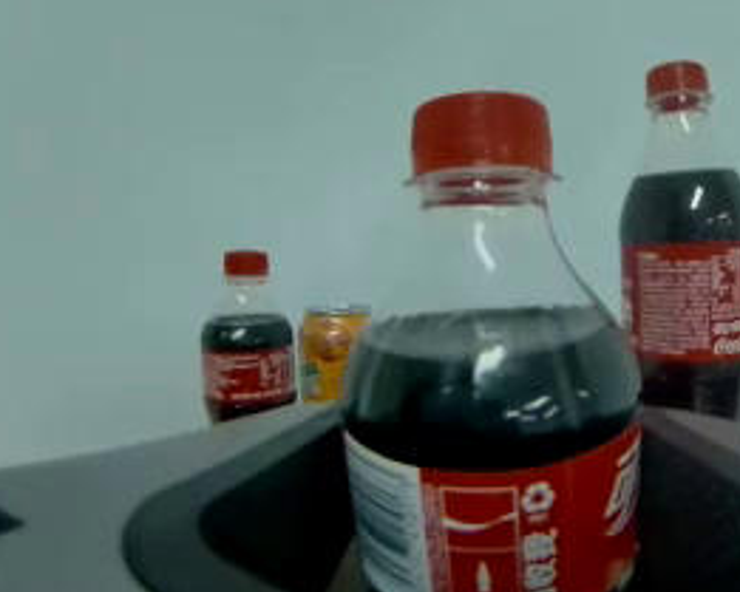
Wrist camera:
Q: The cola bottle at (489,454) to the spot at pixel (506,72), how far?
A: around 64.0 cm
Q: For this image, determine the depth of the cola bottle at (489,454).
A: around 6.0 cm
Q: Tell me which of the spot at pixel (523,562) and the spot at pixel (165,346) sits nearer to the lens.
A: the spot at pixel (523,562)
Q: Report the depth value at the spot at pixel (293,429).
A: around 8.5 cm
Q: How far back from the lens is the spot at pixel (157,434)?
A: around 83.8 cm
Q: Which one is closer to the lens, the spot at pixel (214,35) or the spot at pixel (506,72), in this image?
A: the spot at pixel (506,72)
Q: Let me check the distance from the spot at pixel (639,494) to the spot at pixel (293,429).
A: around 6.8 cm
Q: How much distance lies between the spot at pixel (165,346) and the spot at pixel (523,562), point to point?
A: around 88.6 cm
